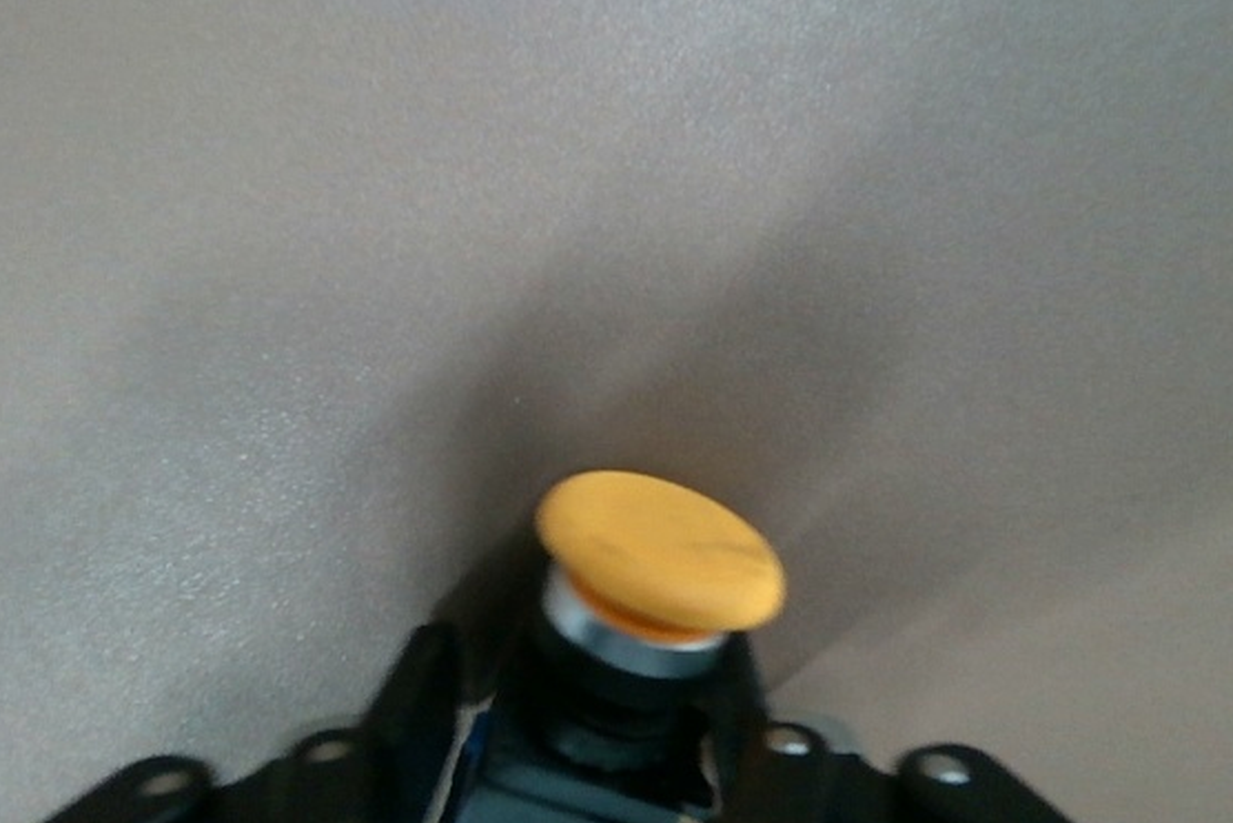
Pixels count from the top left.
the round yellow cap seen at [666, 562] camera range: 122 millimetres.
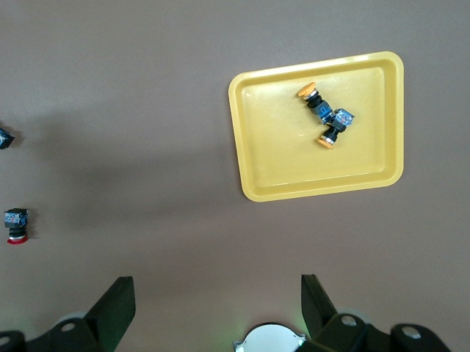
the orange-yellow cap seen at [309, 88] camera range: 532 millimetres.
